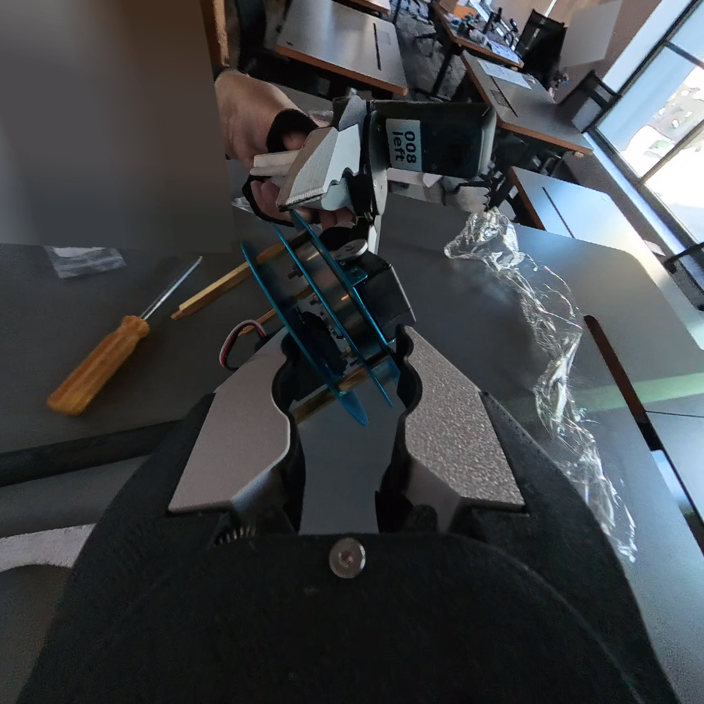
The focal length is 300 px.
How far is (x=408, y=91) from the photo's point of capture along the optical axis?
12.386 ft

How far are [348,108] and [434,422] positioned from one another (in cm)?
18.5

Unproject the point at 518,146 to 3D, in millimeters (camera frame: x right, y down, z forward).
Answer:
(1202, -1488, 2135)

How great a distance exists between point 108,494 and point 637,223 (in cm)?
417.7

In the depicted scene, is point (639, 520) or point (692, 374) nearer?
point (639, 520)

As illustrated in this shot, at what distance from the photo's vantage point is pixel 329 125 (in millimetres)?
164

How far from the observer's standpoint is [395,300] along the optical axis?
5.90 inches

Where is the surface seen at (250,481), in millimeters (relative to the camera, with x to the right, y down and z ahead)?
(-23, 29, 66)

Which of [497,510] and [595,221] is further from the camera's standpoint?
[595,221]

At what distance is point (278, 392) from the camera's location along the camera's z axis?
94mm

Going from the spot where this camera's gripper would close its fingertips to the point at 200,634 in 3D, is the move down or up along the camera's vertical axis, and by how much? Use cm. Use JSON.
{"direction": "down", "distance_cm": 5.3}

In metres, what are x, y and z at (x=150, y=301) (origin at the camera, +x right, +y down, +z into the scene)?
(-0.152, -0.038, 0.223)

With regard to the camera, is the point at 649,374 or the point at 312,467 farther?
the point at 649,374

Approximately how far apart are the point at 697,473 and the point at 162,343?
1.548 ft

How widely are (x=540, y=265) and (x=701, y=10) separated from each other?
5.042 m

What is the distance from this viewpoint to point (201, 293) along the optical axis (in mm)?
135

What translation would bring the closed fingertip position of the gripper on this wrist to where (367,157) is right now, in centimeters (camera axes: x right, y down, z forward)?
(1.3, -12.5, 5.7)

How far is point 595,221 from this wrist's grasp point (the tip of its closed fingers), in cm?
217.9

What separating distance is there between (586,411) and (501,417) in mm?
264

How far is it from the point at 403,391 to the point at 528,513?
5.4 centimetres

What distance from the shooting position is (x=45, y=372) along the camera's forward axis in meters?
0.182

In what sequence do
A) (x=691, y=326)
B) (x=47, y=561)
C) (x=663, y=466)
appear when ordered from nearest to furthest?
1. (x=47, y=561)
2. (x=663, y=466)
3. (x=691, y=326)

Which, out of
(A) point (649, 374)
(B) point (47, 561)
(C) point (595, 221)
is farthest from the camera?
(C) point (595, 221)

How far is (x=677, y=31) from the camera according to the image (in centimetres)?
297.8

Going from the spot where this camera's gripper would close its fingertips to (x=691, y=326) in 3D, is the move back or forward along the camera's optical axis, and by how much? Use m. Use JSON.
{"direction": "forward", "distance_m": 1.251}

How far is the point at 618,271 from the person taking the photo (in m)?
0.425

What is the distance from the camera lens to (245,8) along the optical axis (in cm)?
182.2
